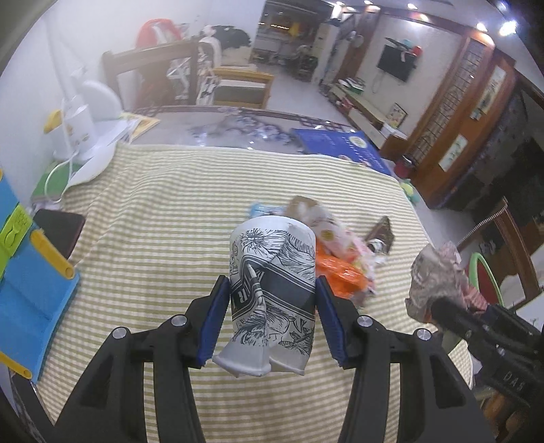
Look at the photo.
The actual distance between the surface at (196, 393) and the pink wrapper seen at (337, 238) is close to 23.0 centimeters.
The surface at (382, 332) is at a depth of 6.6 centimeters.
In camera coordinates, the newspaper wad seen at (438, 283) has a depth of 11.6 centimeters.
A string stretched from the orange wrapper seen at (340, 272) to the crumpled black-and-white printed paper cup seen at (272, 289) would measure 14.0 centimeters.
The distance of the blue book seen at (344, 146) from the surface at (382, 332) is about 54.2 centimeters.
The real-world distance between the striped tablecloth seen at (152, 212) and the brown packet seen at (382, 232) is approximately 36.4 centimeters.
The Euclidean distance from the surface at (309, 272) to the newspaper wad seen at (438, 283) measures 10.6 centimeters.
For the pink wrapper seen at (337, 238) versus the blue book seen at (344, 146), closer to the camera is the pink wrapper.
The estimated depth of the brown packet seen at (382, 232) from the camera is 31.7 centimeters.
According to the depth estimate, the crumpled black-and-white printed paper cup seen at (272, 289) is 9.3 centimeters from the camera.
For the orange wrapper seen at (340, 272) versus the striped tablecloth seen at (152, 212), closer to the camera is the orange wrapper.
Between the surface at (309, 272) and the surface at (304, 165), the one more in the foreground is the surface at (309, 272).
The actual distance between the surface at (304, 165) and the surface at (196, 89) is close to 68.0 centimeters.
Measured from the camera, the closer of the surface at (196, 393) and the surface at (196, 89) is the surface at (196, 393).
